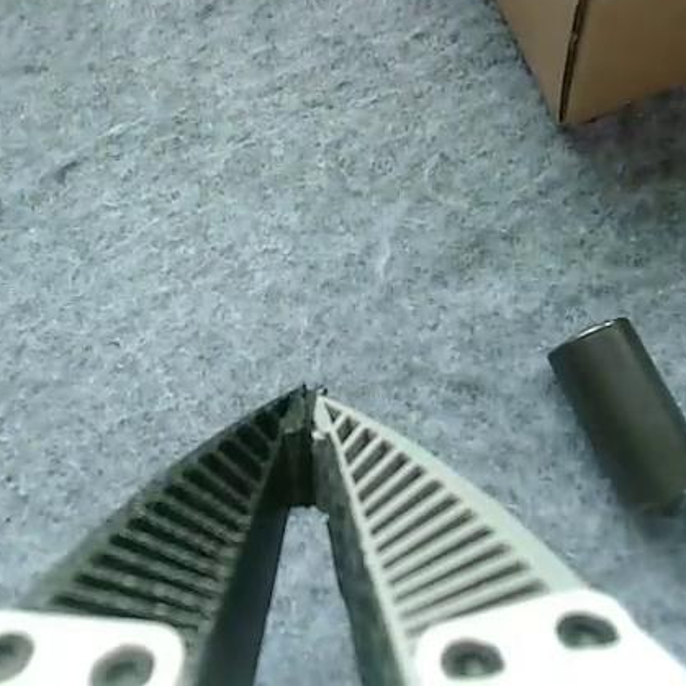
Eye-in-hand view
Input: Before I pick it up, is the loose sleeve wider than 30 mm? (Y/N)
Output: N
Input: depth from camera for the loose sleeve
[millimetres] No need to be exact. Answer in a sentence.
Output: I'd estimate 137 mm.
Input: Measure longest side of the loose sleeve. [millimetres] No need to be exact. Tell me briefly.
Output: Roughly 34 mm at its longest.
